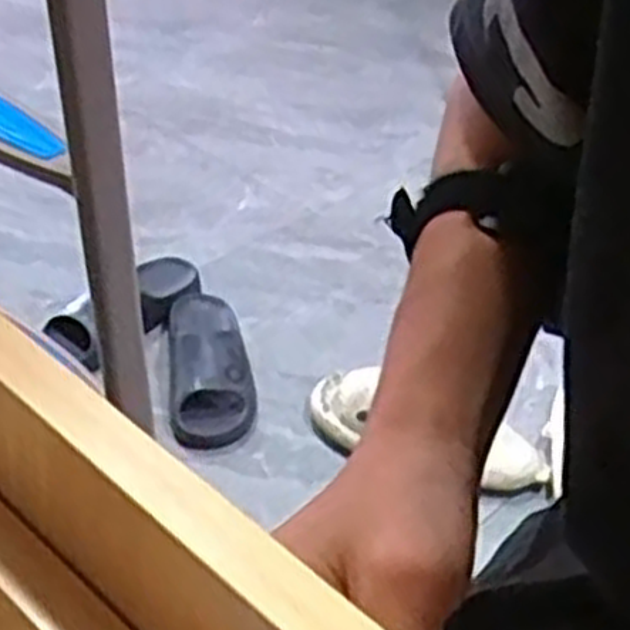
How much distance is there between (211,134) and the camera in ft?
5.930

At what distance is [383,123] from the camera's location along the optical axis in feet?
6.183

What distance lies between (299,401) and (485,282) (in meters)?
0.964

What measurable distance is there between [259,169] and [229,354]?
53.9 centimetres

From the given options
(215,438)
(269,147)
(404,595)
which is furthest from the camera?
(269,147)

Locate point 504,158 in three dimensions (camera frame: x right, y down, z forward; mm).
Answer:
(73, -60, 399)

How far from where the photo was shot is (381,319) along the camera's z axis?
1468 mm

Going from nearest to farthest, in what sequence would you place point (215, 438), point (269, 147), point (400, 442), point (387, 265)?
point (400, 442)
point (215, 438)
point (387, 265)
point (269, 147)

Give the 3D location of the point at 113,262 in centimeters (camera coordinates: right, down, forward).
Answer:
(-14.2, -3.7, 73.0)

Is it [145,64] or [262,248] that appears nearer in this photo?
[262,248]

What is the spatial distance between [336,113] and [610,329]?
1.661 meters

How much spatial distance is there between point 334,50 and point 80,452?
6.383 ft

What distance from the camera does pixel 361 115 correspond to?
1901mm

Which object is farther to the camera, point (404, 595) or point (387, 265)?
point (387, 265)

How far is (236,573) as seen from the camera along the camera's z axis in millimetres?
227

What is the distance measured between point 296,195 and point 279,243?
5.52 inches

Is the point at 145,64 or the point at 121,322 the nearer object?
the point at 121,322

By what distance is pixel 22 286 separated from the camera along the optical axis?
142.6 cm

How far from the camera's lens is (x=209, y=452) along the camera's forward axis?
4.021ft

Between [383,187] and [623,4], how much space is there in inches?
58.36

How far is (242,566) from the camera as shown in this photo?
0.228m

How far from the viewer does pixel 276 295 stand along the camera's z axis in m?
1.486

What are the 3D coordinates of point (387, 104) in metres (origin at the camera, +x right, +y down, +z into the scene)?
(0.136, -0.395, 1.937)
